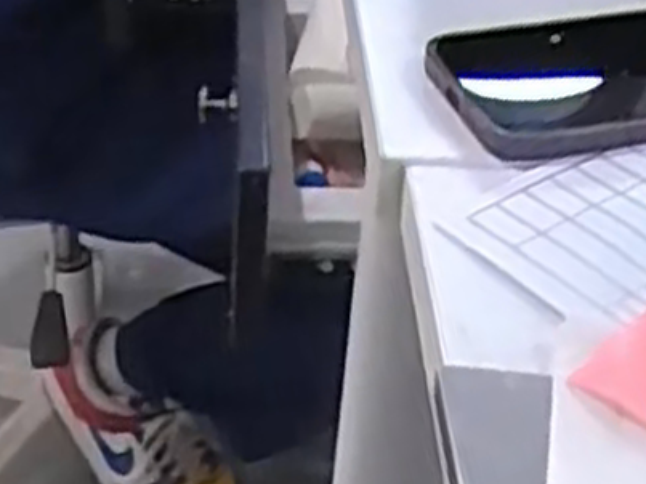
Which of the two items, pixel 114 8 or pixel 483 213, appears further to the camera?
pixel 114 8

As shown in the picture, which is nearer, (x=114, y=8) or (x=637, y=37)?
(x=637, y=37)

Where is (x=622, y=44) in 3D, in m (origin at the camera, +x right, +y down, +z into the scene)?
(0.130, -0.086, 0.526)

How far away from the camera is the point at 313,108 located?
675 millimetres

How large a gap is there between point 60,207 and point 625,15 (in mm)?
597

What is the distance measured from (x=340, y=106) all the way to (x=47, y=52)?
1.157ft

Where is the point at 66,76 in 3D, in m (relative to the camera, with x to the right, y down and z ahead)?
(-0.206, -0.133, 0.954)

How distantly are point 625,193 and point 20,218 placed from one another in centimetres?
68.2

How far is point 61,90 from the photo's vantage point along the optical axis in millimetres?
963

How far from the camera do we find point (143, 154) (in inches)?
39.11

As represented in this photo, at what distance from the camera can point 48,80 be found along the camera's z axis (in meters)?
0.951

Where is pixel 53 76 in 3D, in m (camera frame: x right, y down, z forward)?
(-0.215, -0.133, 0.950)

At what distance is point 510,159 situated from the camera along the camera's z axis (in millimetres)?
424

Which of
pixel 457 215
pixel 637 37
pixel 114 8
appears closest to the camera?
pixel 457 215

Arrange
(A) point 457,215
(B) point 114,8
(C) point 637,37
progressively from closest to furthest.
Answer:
(A) point 457,215, (C) point 637,37, (B) point 114,8

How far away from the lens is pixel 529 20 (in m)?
0.486

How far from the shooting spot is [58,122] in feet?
3.191

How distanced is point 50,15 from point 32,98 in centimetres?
7.3

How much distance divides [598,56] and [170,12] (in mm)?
450

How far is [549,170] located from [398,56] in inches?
3.46

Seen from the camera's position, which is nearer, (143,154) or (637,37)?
(637,37)

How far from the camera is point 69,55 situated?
0.945 metres

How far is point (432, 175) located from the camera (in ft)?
1.378
